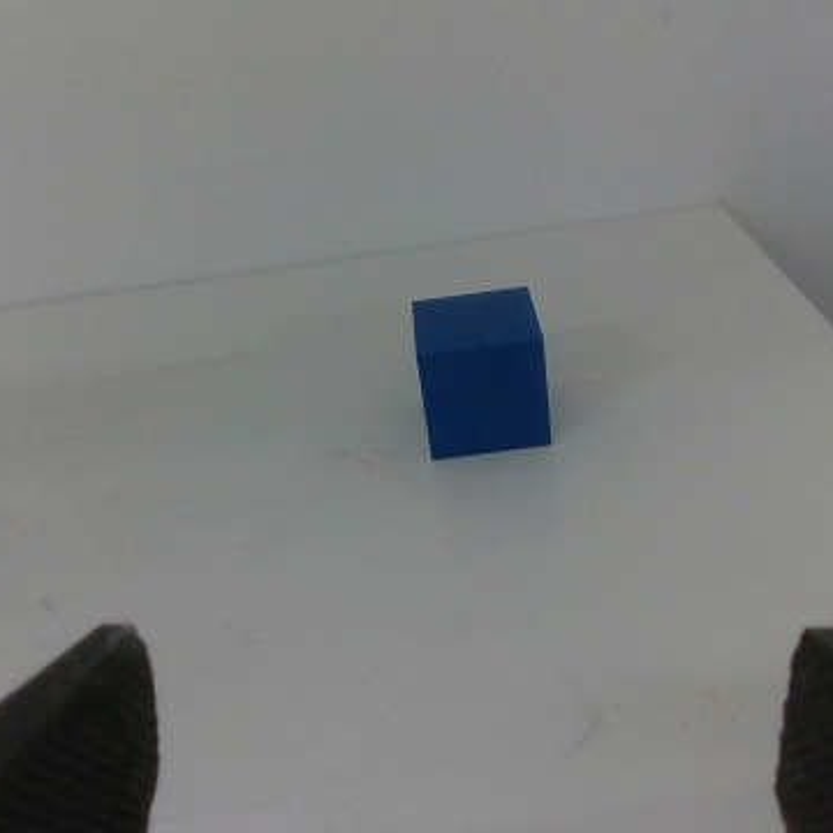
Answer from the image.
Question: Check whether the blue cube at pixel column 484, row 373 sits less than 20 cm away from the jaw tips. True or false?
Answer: False.

